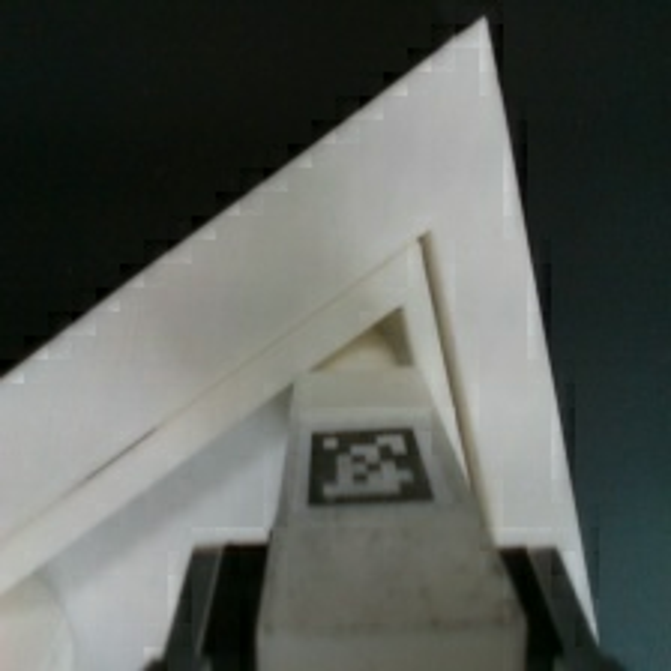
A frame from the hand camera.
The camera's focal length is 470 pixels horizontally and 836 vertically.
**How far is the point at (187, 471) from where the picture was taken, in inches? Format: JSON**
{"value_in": 5.7}

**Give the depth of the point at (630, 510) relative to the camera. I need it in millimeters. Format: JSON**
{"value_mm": 152}

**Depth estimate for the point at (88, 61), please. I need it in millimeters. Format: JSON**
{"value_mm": 131}

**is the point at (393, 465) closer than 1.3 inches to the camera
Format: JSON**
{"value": false}

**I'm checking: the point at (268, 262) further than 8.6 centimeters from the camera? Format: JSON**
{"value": true}

